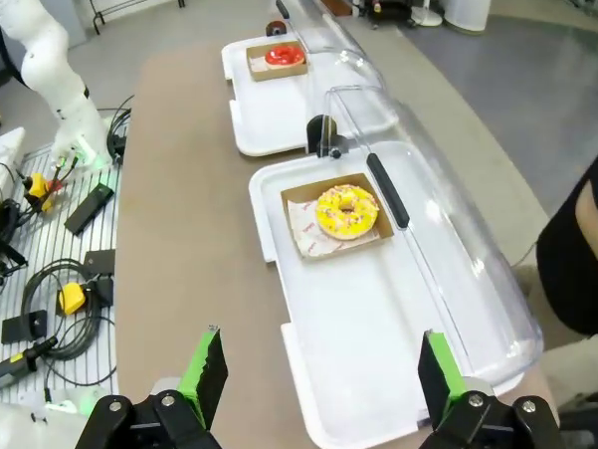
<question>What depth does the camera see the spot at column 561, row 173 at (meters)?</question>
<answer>about 1.745 meters</answer>
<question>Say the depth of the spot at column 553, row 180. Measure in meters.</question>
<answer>about 1.713 meters</answer>
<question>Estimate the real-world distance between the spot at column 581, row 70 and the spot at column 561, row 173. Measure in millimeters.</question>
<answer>about 1853 millimeters</answer>
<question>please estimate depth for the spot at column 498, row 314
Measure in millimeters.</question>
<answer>about 302 millimeters</answer>
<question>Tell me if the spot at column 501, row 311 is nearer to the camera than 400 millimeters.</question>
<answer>yes</answer>
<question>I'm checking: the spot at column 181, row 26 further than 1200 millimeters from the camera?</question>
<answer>yes</answer>
